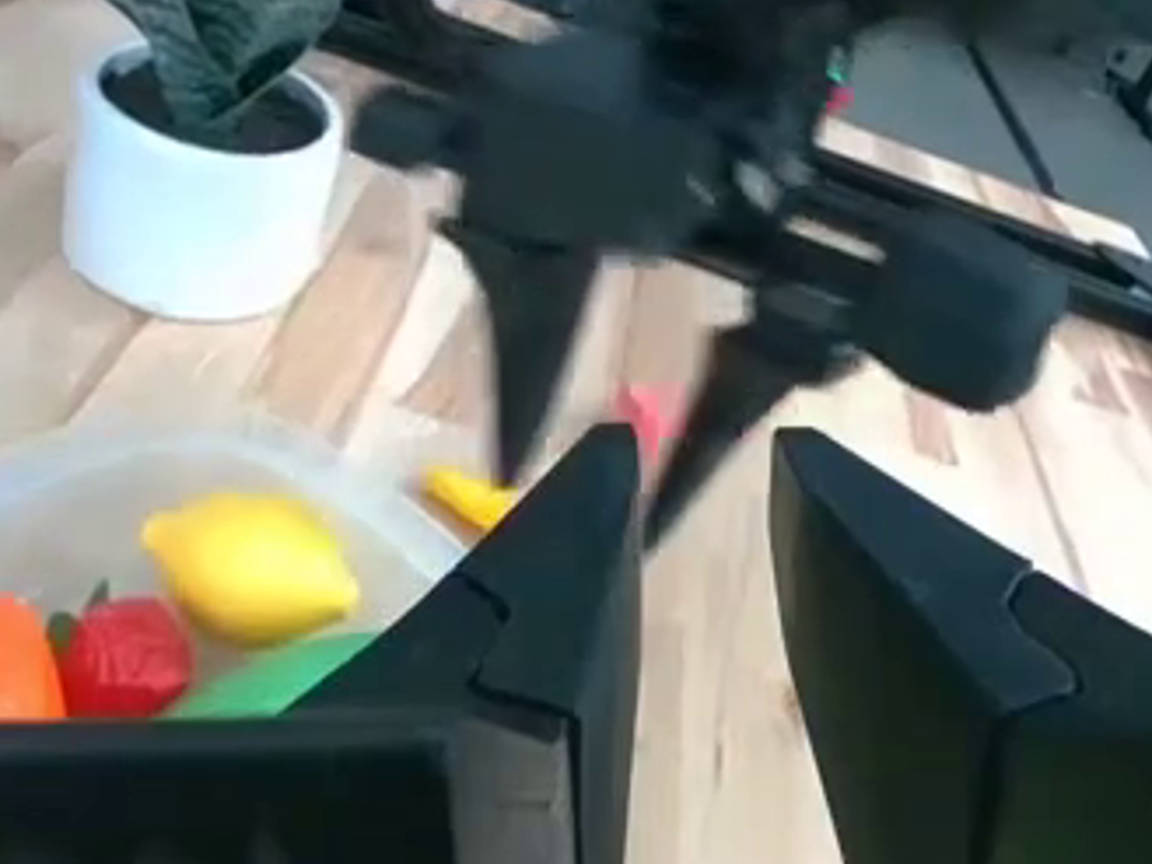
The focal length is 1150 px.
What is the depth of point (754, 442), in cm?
49.5
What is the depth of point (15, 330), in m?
0.400
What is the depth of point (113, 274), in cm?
42.7
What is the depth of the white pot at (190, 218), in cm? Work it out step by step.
Real size ~ 9.1 cm
Edge pixels: (71, 167), (323, 212)
Size in pixels = sqrt((323 - 71)**2 + (212 - 167)**2) = 256 px
Depth = focal length * real size / size in pixels = 1150 * 9.1 / 256 = 40.9 cm
